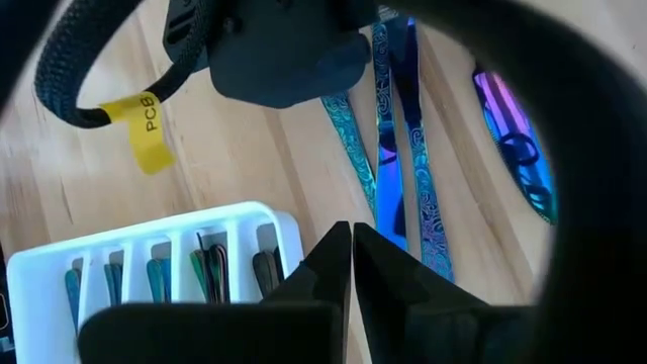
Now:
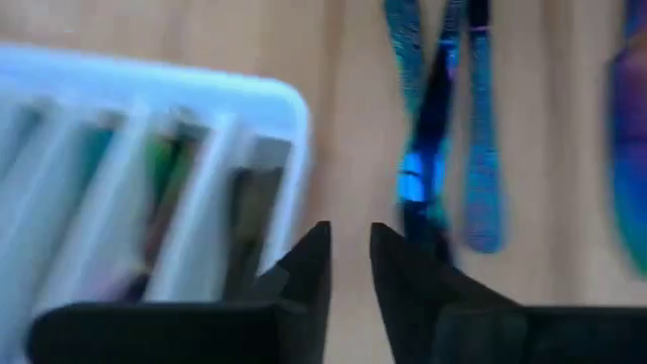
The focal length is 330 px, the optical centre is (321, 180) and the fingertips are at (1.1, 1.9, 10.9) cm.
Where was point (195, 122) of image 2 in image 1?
[216, 232]
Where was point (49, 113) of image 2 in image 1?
[123, 261]
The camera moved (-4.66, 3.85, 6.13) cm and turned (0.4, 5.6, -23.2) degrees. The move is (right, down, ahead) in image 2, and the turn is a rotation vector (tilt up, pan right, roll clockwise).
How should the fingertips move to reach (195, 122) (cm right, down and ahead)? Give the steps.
In image 1: (216, 232)
Lens distortion: small
With the camera's turn undone = (216, 232) rotated by (-0.4, -5.6, 23.2) degrees = (167, 182)
Disparity in y = 182 - 122 = 60 px
Pixels from centre = 182 - 180 = 2 px
Depth = (focal length × move down - pixels from centre × move ahead) / disparity = (330 × 3.85 - 2 × 6.13) / 60 = (1270.5 - 12.26) / 60 = 1258.24 / 60 = 21.0 cm
Right of the camera = (x - centre x) × depth / focal length = (195 - 321) × 21.0 / 330 = -8.0 cm
Down from the camera = (y - centre y) × depth / focal length = (122 - 180) × 21.0 / 330 = -3.7 cm
From the fingertips = (right, down, depth) - fingertips = (-8.0, -3.7, 21.0) - (1.1, 1.9, 10.9) = (-9.1, -5.6, 10.1) cm
Between the fingers? no
